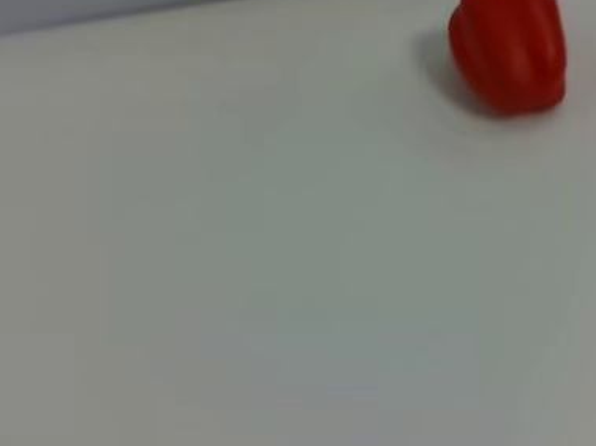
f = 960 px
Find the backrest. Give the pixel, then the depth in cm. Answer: Not in view.
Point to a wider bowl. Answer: Not in frame.
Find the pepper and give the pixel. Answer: (508, 43)
